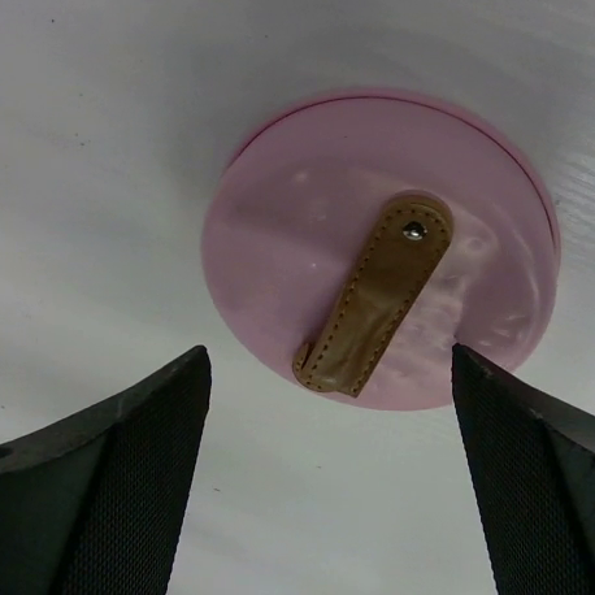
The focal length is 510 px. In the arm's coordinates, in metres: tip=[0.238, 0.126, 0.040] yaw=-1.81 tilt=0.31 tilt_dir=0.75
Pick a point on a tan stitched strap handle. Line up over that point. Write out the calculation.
Tan stitched strap handle: pixel (408, 240)
Where the gripper would land: (328, 355)
Offset right in the image ≈ 0.018 m
Offset up in the image ≈ 0.038 m
Image right, in the arm's axes = (cos(yaw), sin(yaw)) = (cos(-1.81), sin(-1.81)) = (-0.237, -0.972)
Image up, in the arm's axes = (-sin(yaw), cos(yaw)) = (0.972, -0.237)
Move = offset right × image right + offset up × image up = 0.018 × (-0.237, -0.972) + 0.038 × (0.972, -0.237) = (0.033, -0.027) m
Target = tip + move = (0.238, 0.126) + (0.033, -0.027) = (0.271, 0.099) m
Length of the move = √(0.033² + (-0.027)²) = 0.043 m
Lined up to begin with (within 0.02 m)? 0.043 ≥ 0.02, so no
